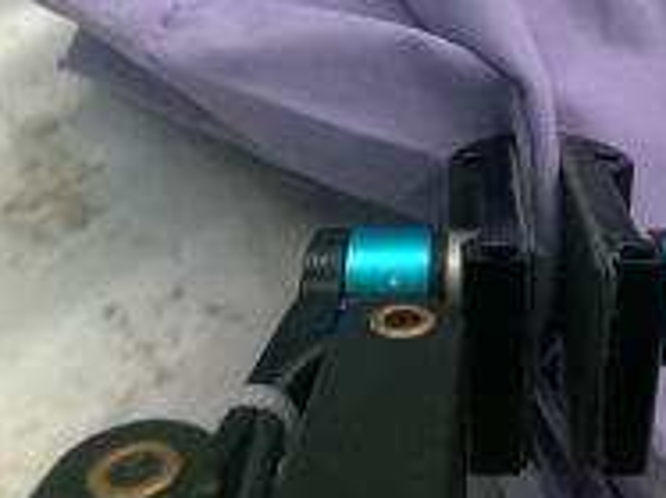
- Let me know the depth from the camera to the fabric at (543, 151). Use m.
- 0.096m
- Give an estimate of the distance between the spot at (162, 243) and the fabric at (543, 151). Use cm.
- 5.7cm
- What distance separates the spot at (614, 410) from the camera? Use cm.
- 7.9cm
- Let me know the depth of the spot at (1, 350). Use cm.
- 10.9cm
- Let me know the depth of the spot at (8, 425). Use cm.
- 10.4cm
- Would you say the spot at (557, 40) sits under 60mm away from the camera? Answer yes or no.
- no
